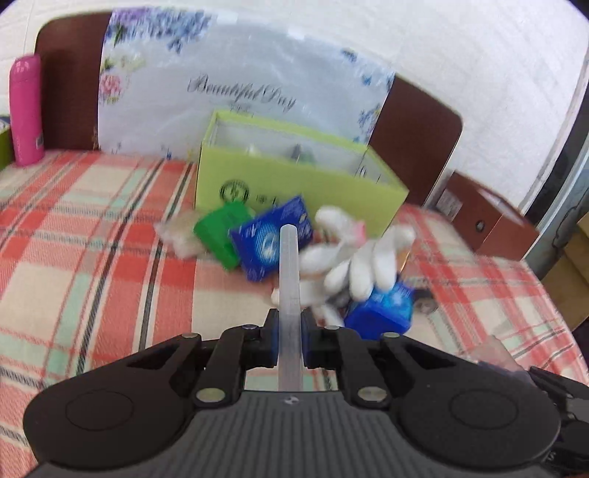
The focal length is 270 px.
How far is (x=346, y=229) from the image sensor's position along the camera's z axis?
261 mm

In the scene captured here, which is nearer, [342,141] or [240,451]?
[240,451]

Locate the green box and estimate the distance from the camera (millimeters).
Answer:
(295, 184), 320 millimeters

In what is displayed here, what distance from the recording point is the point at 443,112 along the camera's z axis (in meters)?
0.439

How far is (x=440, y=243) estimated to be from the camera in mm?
469

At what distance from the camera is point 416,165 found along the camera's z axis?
514 mm

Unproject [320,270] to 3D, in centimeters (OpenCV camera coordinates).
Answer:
(2.6, 1.8, 23.7)

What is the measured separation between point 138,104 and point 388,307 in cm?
44.6

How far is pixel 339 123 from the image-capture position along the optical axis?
433mm

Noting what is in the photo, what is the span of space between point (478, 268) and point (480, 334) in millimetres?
188

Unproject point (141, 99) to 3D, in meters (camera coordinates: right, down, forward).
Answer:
(-0.236, -0.236, 0.337)

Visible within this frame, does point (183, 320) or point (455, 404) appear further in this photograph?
point (183, 320)

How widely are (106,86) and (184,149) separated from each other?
18.2cm

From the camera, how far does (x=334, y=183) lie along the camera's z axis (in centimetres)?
32.5

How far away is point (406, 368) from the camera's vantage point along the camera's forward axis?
0.069 metres

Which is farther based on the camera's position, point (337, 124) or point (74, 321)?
point (337, 124)

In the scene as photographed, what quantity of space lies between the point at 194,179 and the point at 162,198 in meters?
0.069

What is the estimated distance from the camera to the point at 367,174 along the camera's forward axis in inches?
17.91

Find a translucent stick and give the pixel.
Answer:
(290, 294)
